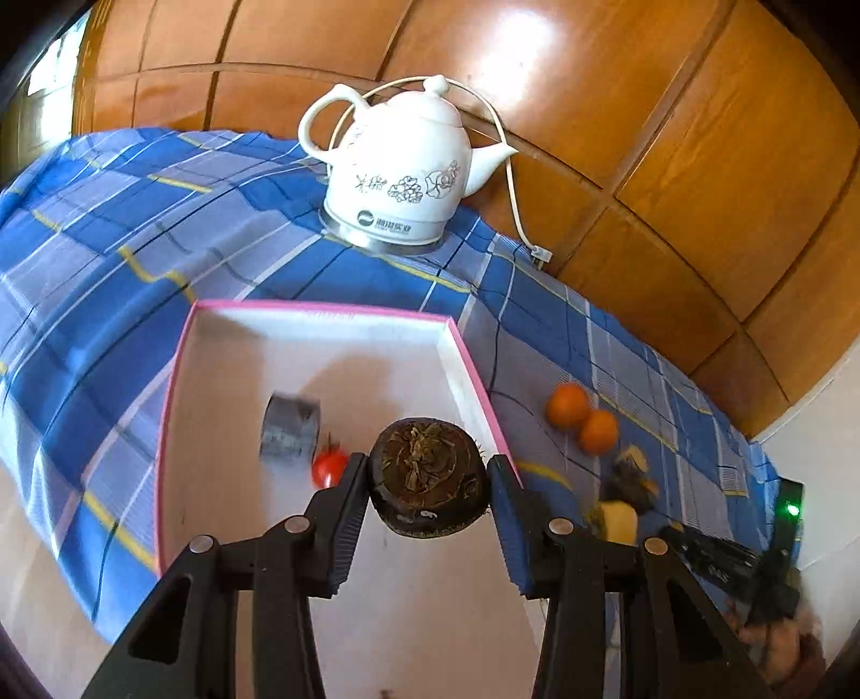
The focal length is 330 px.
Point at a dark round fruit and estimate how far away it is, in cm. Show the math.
Location: (428, 474)
Edges: (371, 481), (486, 473)
Size in pixels = √((486 − 371)² + (481 − 473)²) = 115 px
Actual size ≈ 4.0 cm
Depth = focal length × actual size / size in pixels = 330 × 4.0 / 115 = 11.5 cm
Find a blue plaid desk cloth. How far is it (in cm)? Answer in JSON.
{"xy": [225, 202], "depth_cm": 27.1}
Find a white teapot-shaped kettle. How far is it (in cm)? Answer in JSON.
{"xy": [404, 166], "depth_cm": 26.5}
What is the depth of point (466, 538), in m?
0.18
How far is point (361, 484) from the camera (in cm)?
10.1
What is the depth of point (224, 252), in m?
0.23
